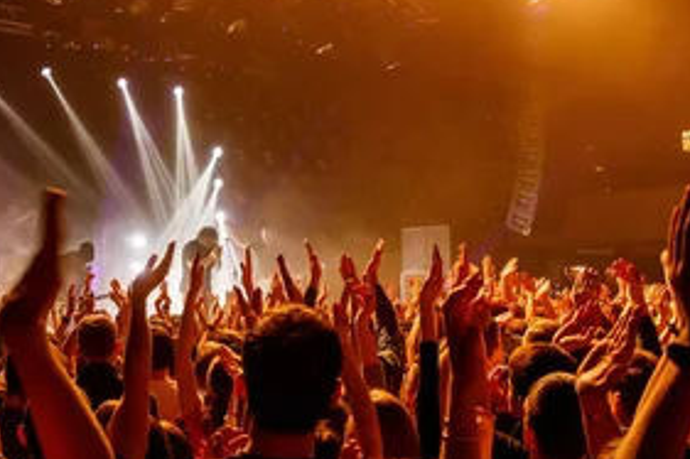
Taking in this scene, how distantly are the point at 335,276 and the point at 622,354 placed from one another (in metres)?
18.5

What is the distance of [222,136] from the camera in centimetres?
2052

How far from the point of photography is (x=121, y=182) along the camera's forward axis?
19772mm

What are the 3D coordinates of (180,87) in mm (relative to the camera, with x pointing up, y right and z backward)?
(3258, -3770, -19620)

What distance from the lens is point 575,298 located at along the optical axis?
254 inches

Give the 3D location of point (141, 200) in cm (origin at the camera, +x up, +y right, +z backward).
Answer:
(70, -484, -2018)

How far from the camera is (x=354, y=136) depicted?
2091 cm

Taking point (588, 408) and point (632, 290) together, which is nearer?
point (588, 408)

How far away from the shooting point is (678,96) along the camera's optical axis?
61.9ft

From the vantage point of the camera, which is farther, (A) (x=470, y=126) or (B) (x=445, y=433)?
(A) (x=470, y=126)

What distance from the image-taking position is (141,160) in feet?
65.8

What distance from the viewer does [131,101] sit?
19344 mm

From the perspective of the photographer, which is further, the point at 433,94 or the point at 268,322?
the point at 433,94

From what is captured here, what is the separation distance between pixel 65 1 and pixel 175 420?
1078 centimetres

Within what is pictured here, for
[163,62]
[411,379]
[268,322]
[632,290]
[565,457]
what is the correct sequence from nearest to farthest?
[268,322] < [565,457] < [411,379] < [632,290] < [163,62]

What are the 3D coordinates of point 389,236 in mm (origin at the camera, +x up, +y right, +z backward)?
(-186, 1062, -21233)

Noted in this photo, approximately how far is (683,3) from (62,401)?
17026 millimetres

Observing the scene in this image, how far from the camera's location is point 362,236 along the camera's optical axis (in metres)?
21.4

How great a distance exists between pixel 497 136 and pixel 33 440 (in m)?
18.9

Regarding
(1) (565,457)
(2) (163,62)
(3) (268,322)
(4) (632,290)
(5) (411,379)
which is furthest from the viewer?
(2) (163,62)

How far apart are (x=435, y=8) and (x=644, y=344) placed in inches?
463

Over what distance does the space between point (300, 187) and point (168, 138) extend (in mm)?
3424

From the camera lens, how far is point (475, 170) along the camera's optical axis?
2091 centimetres
